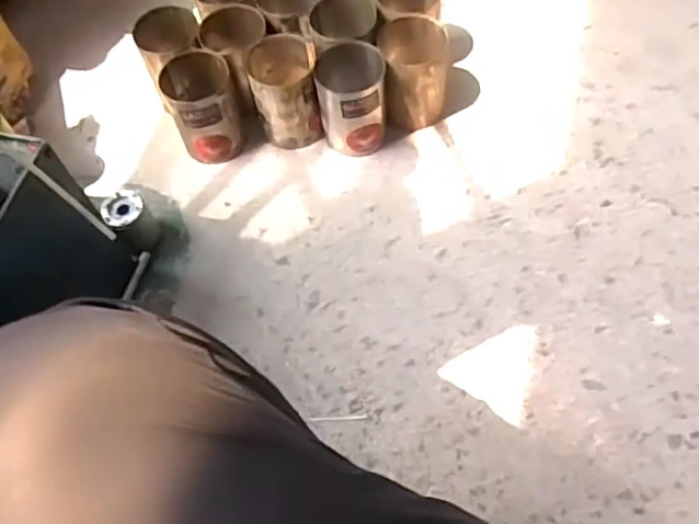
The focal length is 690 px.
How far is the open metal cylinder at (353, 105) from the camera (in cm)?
93.2
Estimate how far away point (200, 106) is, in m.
0.899
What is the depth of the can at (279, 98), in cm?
95.0
